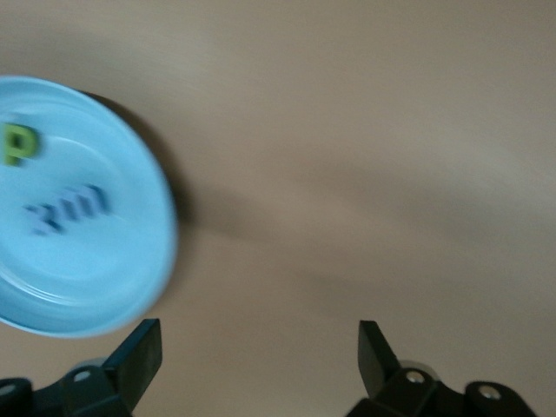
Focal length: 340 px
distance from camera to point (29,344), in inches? approx. 12.1 inches
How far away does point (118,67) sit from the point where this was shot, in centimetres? approx. 24.3 centimetres
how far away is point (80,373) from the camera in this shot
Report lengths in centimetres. approx. 10.4 centimetres
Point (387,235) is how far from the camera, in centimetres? approx. 26.9 centimetres
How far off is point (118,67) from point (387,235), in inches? approx. 9.4 inches
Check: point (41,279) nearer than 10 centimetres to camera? nope
